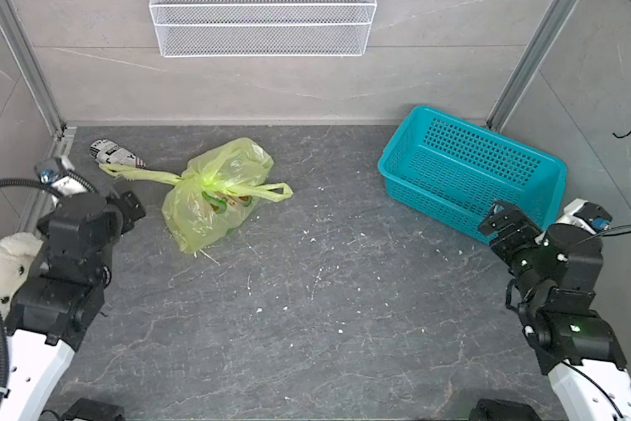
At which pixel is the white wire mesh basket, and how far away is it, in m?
(316, 19), 0.901 m
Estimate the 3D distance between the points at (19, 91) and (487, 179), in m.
1.146
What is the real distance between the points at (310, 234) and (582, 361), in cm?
56.7
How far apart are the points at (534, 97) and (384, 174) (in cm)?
48.7
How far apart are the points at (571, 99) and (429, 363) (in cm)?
64.1
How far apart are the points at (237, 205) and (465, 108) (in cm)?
70.7
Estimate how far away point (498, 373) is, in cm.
83.8
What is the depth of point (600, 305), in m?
0.928
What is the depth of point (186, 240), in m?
0.996
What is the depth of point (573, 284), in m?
0.551
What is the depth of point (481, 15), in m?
1.017
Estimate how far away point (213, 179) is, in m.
0.963
